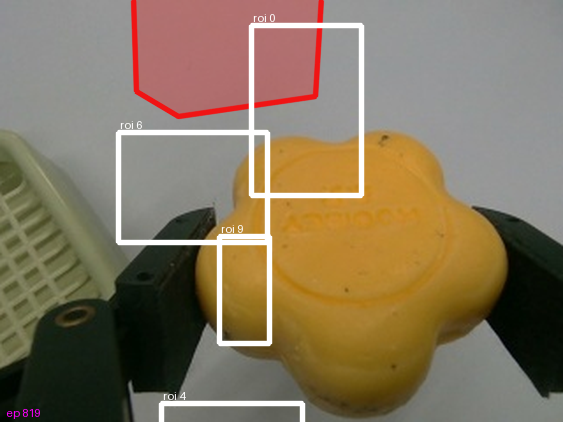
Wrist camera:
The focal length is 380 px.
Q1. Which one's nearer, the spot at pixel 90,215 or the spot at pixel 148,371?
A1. The spot at pixel 148,371.

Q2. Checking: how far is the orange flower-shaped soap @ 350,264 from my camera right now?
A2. 6.7 cm.

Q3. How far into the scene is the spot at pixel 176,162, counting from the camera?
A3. 20.3 cm.

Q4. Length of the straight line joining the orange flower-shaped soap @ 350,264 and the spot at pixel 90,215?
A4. 14.4 cm.

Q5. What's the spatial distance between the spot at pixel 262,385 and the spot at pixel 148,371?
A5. 9.6 cm.

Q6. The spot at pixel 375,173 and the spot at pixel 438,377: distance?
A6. 11.6 cm.

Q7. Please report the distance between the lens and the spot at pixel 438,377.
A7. 15.3 cm.

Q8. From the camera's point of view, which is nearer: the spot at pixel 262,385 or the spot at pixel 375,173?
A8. The spot at pixel 375,173.

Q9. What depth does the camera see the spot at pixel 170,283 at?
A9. 7.0 cm.

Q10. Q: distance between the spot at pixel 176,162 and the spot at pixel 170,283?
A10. 14.3 cm.

